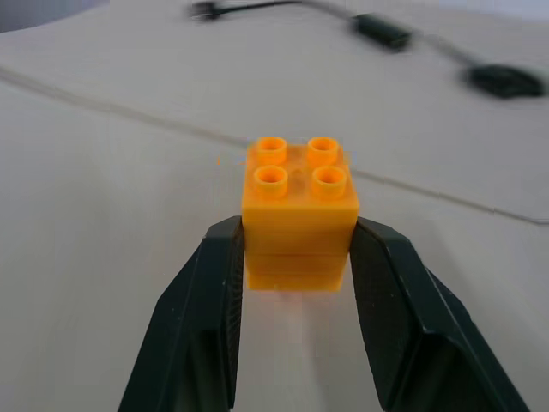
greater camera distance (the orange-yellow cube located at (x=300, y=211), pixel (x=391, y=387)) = the orange-yellow cube located at (x=300, y=211)
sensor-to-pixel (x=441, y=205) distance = 14.8 cm
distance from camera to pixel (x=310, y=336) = 9.3 cm
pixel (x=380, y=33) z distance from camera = 29.5 cm
